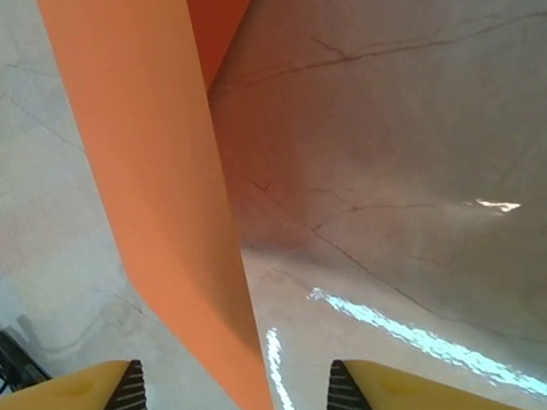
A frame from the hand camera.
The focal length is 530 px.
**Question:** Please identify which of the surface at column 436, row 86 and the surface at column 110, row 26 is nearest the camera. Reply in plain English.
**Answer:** Looks like the surface at column 436, row 86.

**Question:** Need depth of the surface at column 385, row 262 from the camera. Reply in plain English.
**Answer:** Close to 4.2 inches.

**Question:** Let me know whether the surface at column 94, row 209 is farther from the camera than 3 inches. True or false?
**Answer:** true

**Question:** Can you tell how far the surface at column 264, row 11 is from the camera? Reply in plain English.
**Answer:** Its depth is about 3.8 inches.

